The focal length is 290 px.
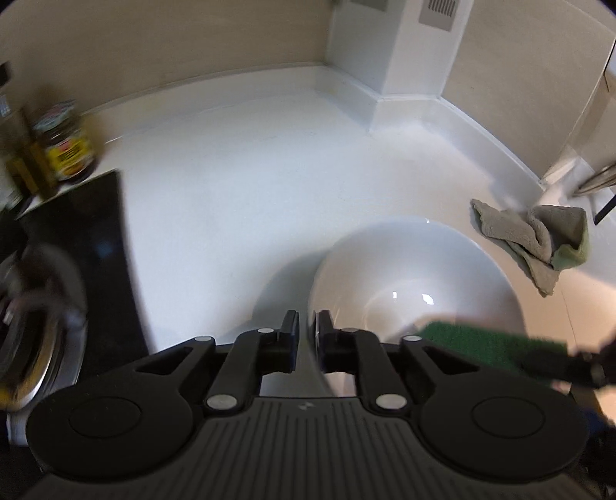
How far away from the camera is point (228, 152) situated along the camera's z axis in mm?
342

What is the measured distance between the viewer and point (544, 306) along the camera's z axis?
263mm

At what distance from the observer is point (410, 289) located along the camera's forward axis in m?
0.213

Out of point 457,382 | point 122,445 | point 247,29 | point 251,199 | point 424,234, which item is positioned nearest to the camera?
point 122,445

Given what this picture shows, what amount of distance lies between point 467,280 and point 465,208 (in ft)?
0.623

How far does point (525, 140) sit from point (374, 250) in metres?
0.348

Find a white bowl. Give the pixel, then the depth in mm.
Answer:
(416, 277), 212 mm

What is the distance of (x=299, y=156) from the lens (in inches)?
13.88

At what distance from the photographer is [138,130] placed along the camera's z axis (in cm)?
35.6

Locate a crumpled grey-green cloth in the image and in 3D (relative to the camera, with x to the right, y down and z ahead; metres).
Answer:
[539, 239], at (0.296, -0.016, 0.282)

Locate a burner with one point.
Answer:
(34, 307)

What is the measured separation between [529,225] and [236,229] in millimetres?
366

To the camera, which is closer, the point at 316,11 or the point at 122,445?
the point at 122,445

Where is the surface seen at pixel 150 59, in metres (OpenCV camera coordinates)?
(-0.223, -0.271, 0.291)

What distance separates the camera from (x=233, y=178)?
0.314 m

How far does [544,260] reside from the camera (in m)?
0.284

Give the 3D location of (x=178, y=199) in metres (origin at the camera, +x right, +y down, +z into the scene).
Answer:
(-0.142, -0.057, 0.287)

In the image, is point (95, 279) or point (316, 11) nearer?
point (95, 279)

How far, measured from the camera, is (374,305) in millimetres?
210

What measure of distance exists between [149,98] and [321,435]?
0.449 meters
